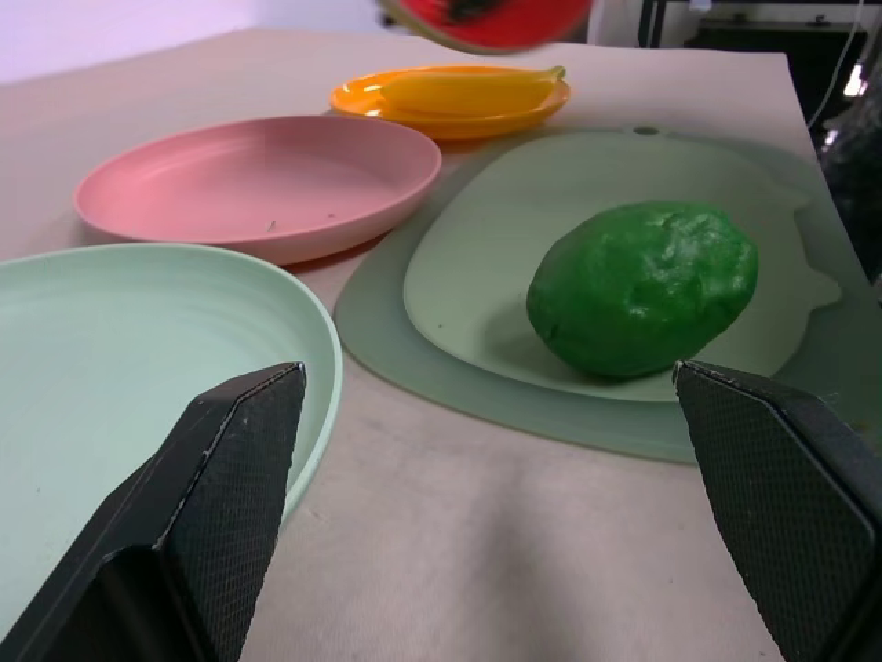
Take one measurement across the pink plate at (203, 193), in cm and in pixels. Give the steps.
Actual size ≈ 18.3 cm
Edges: (74, 200), (430, 183)
Size in pixels = sqrt((430 - 74)^2 + (200 - 183)^2) = 356 px
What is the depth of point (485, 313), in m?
0.211
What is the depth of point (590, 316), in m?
0.158
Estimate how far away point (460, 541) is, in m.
0.138
